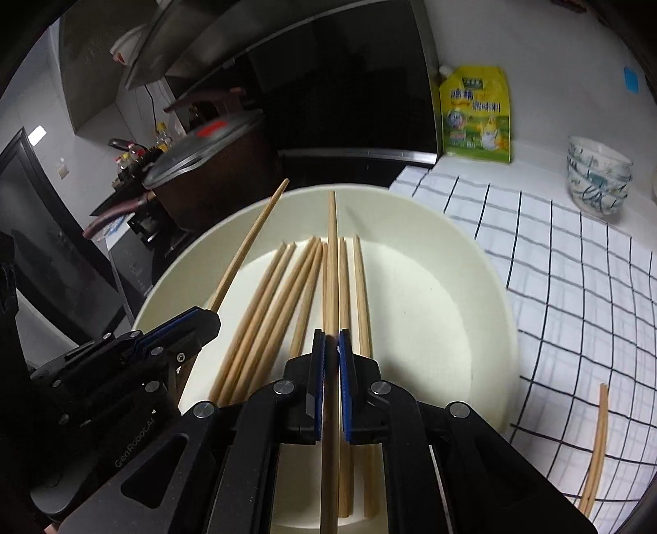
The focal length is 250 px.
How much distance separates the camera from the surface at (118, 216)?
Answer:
0.281 metres
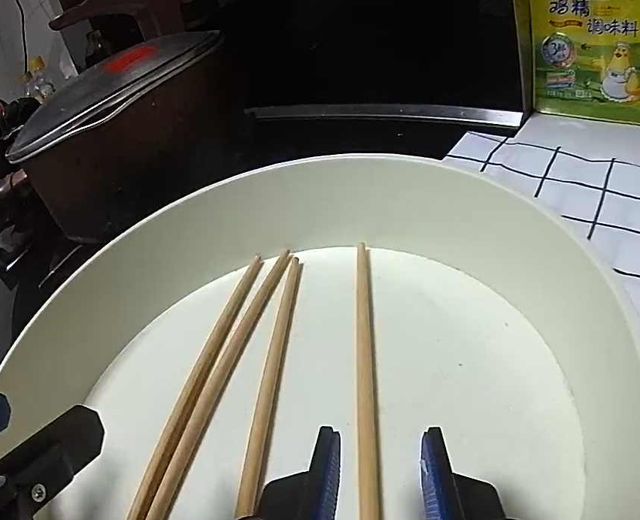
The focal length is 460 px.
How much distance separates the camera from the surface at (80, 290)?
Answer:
0.249 metres
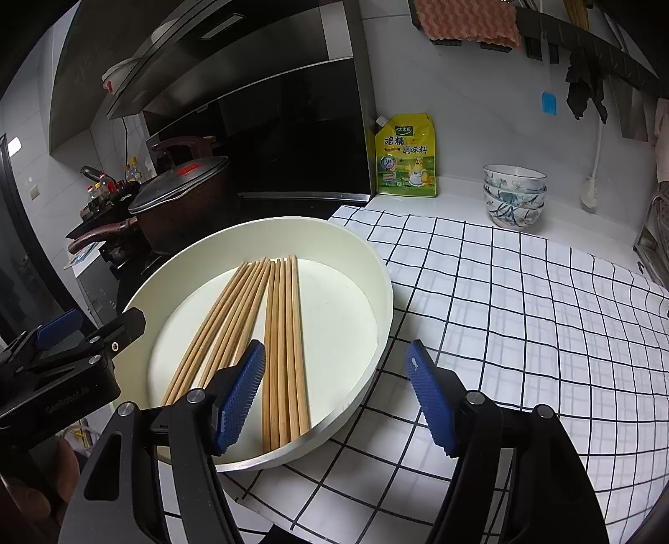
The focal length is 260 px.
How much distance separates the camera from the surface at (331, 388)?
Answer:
0.198 metres
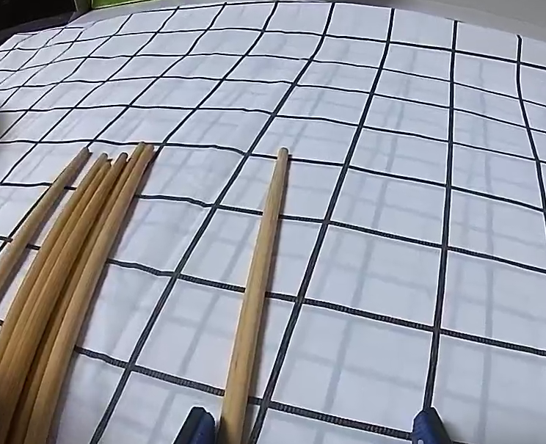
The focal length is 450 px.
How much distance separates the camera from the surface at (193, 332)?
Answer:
0.146 metres
